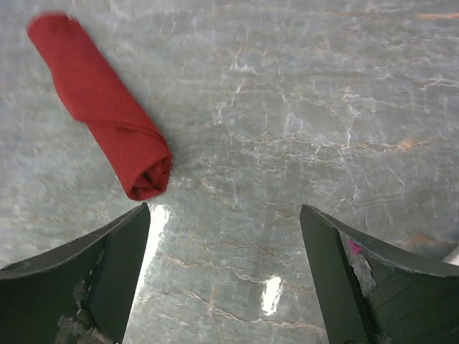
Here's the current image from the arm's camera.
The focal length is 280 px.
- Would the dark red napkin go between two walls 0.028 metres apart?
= No
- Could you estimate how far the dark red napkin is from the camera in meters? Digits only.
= 0.300
